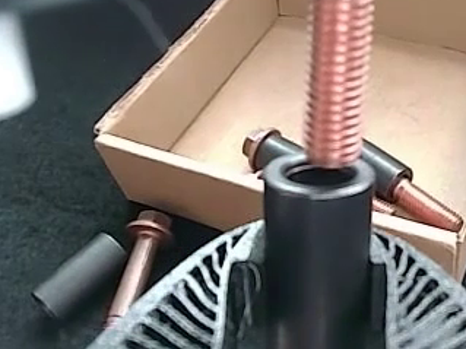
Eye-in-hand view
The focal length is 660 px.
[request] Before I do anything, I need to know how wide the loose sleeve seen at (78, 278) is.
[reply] Maybe 1.7 cm.
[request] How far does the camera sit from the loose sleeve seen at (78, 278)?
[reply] Approximately 26.7 cm.
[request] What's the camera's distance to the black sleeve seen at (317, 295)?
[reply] That's 11.5 cm.
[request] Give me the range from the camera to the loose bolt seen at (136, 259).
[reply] Its depth is about 27.4 cm.
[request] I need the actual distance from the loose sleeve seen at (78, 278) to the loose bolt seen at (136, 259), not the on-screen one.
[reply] Straight line: 2.3 cm.
